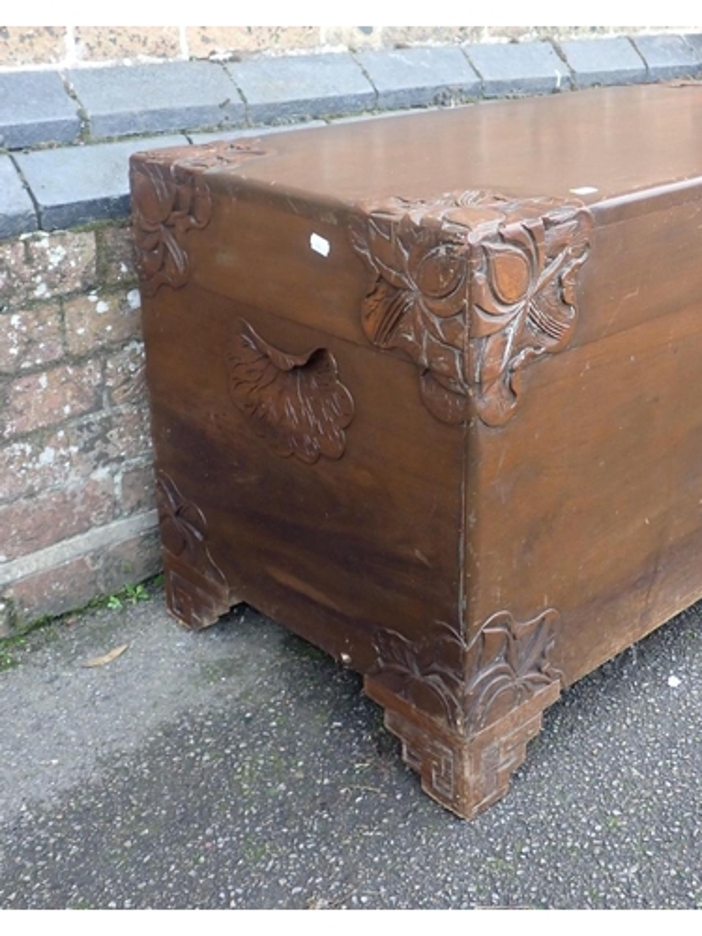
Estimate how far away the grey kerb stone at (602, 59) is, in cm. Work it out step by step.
Opposite edges: (567, 64), (642, 58)
Real span ≈ 20.0 cm
Span in the image = √((642 - 567)² + (64 - 58)²) = 75 px
Focal length ≈ 1060 px
Depth = focal length · real span / span in the image = 1060 · 20.0 / 75 = 282.7 cm
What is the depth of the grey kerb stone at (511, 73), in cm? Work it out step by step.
Opposite edges: (476, 71), (565, 64)
Real span ≈ 22.1 cm
Span in the image = √((565 - 476)² + (71 - 64)²) = 89 px
Depth = focal length · real span / span in the image = 1060 · 22.1 / 89 = 263.2 cm
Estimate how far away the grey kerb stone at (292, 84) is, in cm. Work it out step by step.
Opposite edges: (241, 93), (367, 79)
Real span ≈ 26.7 cm
Span in the image = √((367 - 241)² + (93 - 79)²) = 127 px
Depth = focal length · real span / span in the image = 1060 · 26.7 / 127 = 222.9 cm
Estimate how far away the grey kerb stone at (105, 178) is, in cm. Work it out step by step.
Opposite edges: (16, 163), (187, 141)
Real span ≈ 30.1 cm
Span in the image = √((187 - 16)² + (163 - 141)²) = 172 px
Depth = focal length · real span / span in the image = 1060 · 30.1 / 172 = 185.5 cm
